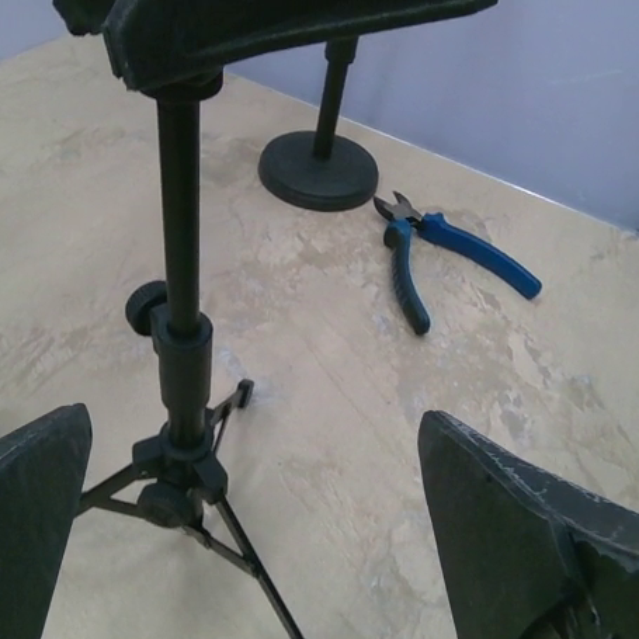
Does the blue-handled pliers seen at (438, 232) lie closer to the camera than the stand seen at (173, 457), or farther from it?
Farther.
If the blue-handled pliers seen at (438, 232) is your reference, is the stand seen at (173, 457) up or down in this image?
Down.
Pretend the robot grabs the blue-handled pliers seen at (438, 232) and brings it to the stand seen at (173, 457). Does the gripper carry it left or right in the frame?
Left.
